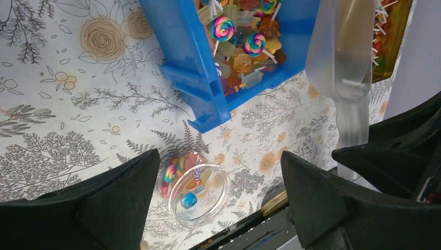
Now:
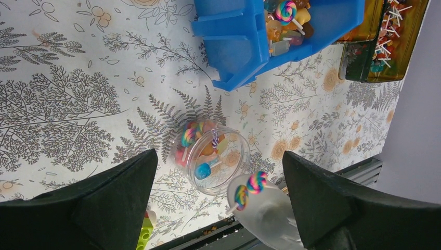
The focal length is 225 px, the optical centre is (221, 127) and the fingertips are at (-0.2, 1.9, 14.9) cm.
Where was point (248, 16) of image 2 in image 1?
[203, 83]
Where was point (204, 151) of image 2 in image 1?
[186, 186]
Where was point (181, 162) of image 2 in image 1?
[166, 196]
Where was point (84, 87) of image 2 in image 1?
[60, 147]
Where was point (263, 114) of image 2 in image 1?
[246, 134]
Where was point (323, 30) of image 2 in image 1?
[295, 57]
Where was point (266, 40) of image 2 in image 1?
[224, 99]
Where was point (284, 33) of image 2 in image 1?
[255, 64]
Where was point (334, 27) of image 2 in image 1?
[305, 54]
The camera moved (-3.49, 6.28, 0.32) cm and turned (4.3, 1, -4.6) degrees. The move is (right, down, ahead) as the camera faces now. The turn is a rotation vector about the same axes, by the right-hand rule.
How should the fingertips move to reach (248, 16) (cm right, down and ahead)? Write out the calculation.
Match in image 1: (203, 83)
Lens distortion: small
Corrected for the turn = (203, 83) rotated by (-4.3, -1, 4.6) degrees = (202, 99)
Disparity in y = 99 - 16 = 83 px
Pixels from centre = 99 - 127 = -28 px
Depth = (focal length * move down - pixels from centre * move ahead) / disparity = (225 * 6.28 - (-28) * 0.32) / 83 = (1413 - (-8.96)) / 83 = 1421.96 / 83 = 17.1 cm
Right of the camera = (x - centre x) * depth / focal length = (248 - 221) * 17.1 / 225 = 2.1 cm
Down from the camera = (y - centre y) * depth / focal length = (16 - 127) * 17.1 / 225 = -8.4 cm
From the fingertips = (right, down, depth) - fingertips = (2.1, -8.4, 17.1) - (-0.2, 1.9, 14.9) = (2.3, -10.3, 2.2) cm
If I closed now, would that point be between the fingertips? no
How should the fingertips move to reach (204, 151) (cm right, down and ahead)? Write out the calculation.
Match in image 1: (186, 186)
Lens distortion: small
Corrected for the turn = (186, 186) rotated by (-4.3, -1, 4.6) degrees = (176, 201)
Disparity in y = 201 - 151 = 50 px
Pixels from centre = 201 - 127 = 74 px
Depth = (focal length * move down - pixels from centre * move ahead) / disparity = (225 * 6.28 - 74 * 0.32) / 50 = (1413 - 23.68) / 50 = 1389.32 / 50 = 27.8 cm
Right of the camera = (x - centre x) * depth / focal length = (204 - 221) * 27.8 / 225 = -2.1 cm
Down from the camera = (y - centre y) * depth / focal length = (151 - 127) * 27.8 / 225 = 3.0 cm
From the fingertips = (right, down, depth) - fingertips = (-2.1, 3.0, 27.8) - (-0.2, 1.9, 14.9) = (-1.9, 1.1, 12.9) cm
If I closed now, would that point be between the fingertips? no
